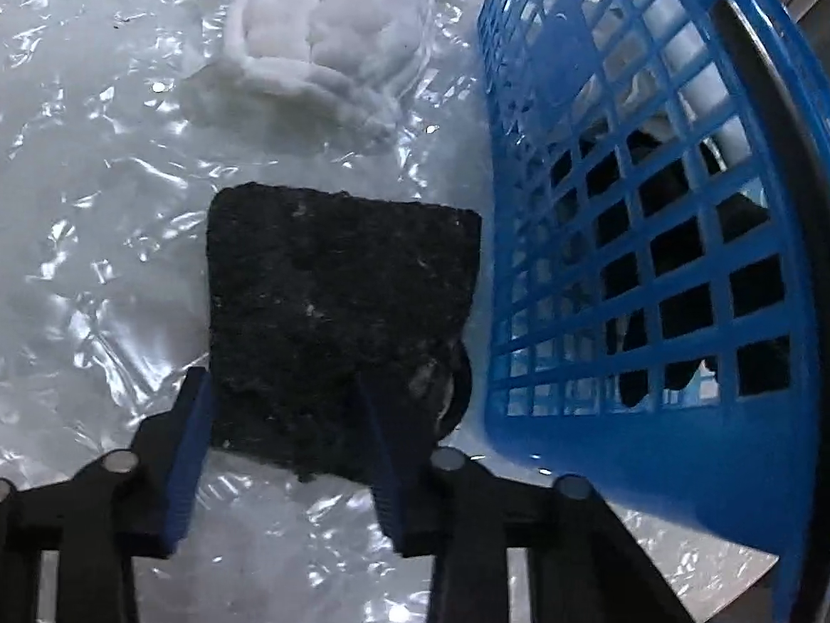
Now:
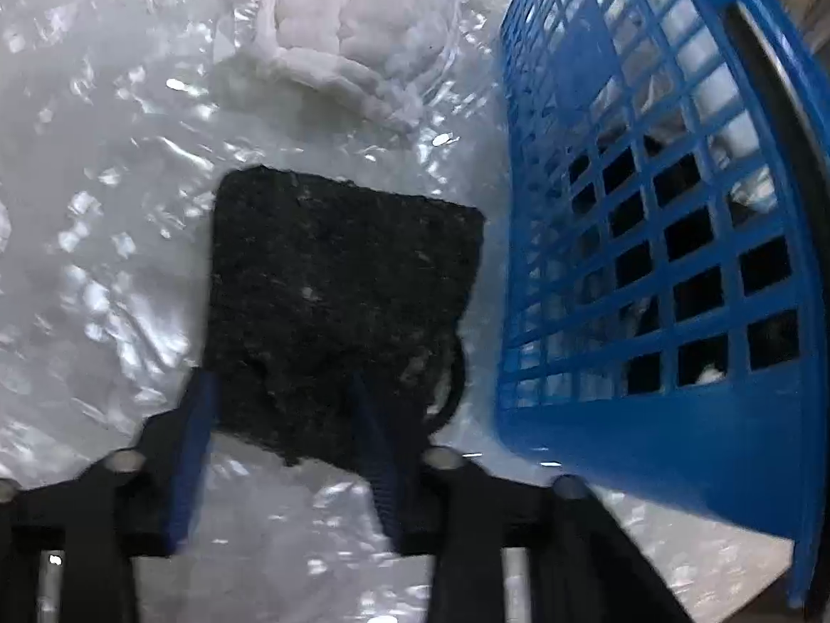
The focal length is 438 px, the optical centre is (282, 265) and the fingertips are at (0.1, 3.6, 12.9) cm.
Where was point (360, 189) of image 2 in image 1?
[355, 200]
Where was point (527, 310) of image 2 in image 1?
[514, 316]
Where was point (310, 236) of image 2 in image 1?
[308, 251]
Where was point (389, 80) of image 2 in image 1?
[363, 84]
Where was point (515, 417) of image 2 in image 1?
[506, 426]
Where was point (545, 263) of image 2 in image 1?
[532, 266]
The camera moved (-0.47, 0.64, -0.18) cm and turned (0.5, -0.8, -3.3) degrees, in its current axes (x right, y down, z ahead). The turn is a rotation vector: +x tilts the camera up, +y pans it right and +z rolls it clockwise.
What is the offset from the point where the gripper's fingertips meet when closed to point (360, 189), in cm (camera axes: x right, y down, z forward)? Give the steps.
In image 1: (355, 200)
Lens distortion: small
Without the rotation = (355, 200) rotated by (-0.5, 0.8, 3.3) degrees = (365, 208)
Parallax in y = 208 − 189 = 19 px
Pixels from centre = 208 − 265 = -57 px
Depth = (focal length × move down − pixels from centre × move ahead) / parallax = (438 × 0.64 − (-57) × (-0.18)) / 19 = (280.32 − 10.26) / 19 = 270.06 / 19 = 14.2 cm
Right of the camera = (x − centre x) × depth / focal length = (360 − 282) × 14.2 / 438 = 2.5 cm
Down from the camera = (y − centre y) × depth / focal length = (189 − 265) × 14.2 / 438 = -2.5 cm
Offset = (right, down, depth) − fingertips = (2.5, -2.5, 14.2) − (0.1, 3.6, 12.9) = (2.4, -6.1, 1.3) cm
Between the fingers? no
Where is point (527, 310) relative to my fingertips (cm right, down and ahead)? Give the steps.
In image 1: (514, 316)
Lens distortion: noticeable, but triangulation still works here
Without the rotation = (514, 316) rotated by (-0.5, 0.8, 3.3) degrees = (519, 334)
Parallax in y = 334 − 310 = 24 px
Pixels from centre = 334 − 265 = 69 px
Depth = (focal length × move down − pixels from centre × move ahead) / parallax = (438 × 0.64 − 69 × (-0.18)) / 24 = (280.32 − (-12.42)) / 24 = 292.74 / 24 = 12.2 cm
Right of the camera ≈ 7.7 cm
Down from the camera ≈ 1.4 cm
Offset = (right, down, depth) − fingertips = (7.7, 1.4, 12.2) − (0.1, 3.6, 12.9) = (7.6, -2.2, -0.7) cm
Between the fingers? no
